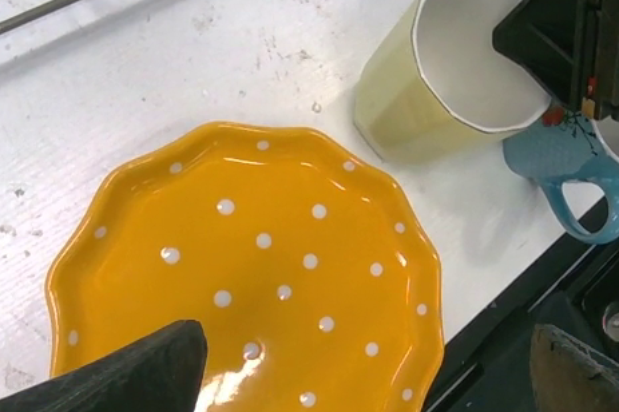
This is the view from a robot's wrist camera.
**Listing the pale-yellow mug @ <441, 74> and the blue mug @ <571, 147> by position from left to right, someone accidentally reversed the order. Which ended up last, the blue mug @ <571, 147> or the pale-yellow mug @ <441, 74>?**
the pale-yellow mug

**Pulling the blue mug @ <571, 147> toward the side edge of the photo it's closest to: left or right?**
right

